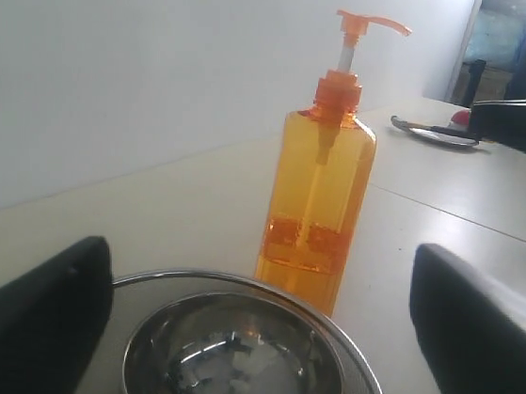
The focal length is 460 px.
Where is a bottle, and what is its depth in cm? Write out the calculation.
Location: (327, 150)
Edge pixels: (282, 146), (370, 170)
Size in the image = sqrt((370 - 282)^2 + (170 - 146)^2) = 91 px
Physical size: about 7.3 cm
Distance from the camera = focal length * physical size / size in the image = 460 * 7.3 / 91 = 36.9 cm
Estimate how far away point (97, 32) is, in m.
0.569
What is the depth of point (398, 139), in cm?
114.3
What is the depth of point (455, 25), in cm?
186.1
